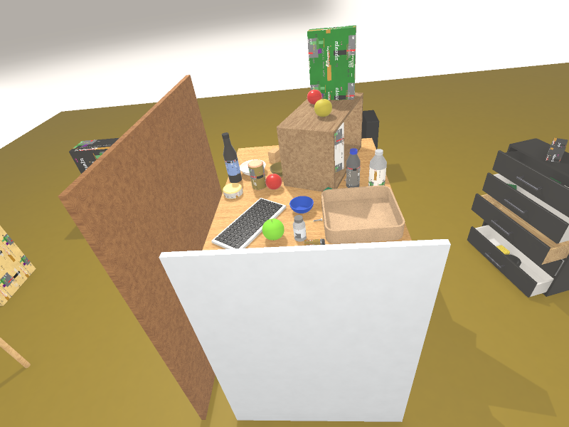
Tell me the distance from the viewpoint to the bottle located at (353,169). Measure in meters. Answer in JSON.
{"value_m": 1.31}
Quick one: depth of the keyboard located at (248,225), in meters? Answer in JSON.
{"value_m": 1.22}
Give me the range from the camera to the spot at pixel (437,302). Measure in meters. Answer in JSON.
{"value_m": 1.91}
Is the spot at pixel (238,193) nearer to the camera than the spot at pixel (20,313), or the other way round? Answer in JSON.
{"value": "spot at pixel (238,193)"}
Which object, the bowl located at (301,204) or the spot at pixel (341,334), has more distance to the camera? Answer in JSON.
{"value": "bowl located at (301,204)"}
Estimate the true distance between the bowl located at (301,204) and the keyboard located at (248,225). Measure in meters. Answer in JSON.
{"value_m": 0.24}
